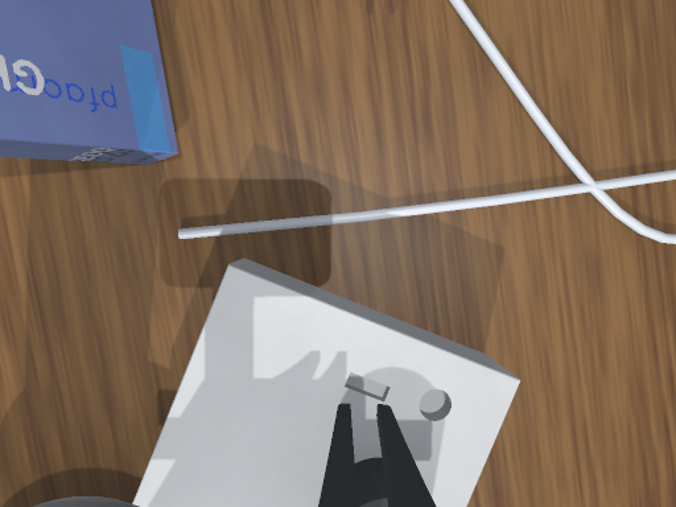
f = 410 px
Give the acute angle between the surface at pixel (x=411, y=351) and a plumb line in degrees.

About 90 degrees.

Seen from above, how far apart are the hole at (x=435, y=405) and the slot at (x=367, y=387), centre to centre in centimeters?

About 2.9 cm.

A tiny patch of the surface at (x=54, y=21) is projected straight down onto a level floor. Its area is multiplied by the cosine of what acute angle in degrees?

About 55 degrees.

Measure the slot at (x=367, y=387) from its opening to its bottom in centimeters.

About 0.4 cm.

